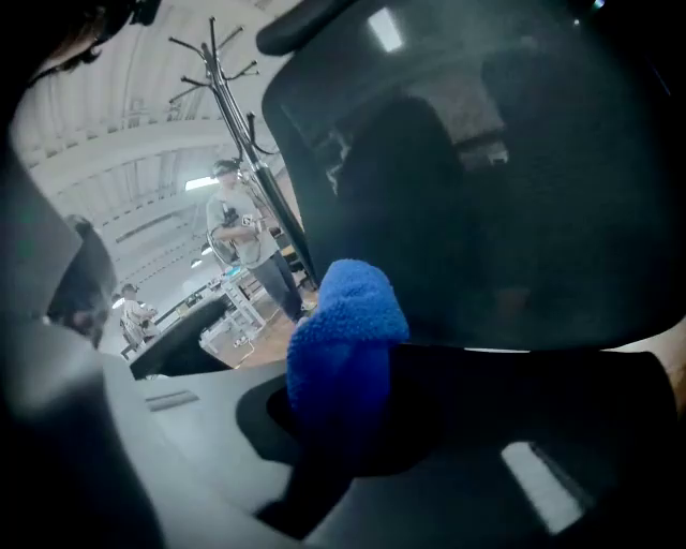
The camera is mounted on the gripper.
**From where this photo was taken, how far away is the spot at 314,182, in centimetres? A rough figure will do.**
I'd estimate 17 cm.

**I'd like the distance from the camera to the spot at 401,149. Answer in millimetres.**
Depth: 100 mm.

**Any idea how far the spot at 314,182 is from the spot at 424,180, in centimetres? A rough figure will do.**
Around 12 cm, point to point.

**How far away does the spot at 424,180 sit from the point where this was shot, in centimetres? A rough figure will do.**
10 cm, roughly.

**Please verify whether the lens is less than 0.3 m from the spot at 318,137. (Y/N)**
Y

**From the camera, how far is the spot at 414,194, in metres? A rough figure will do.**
Roughly 0.11 m.

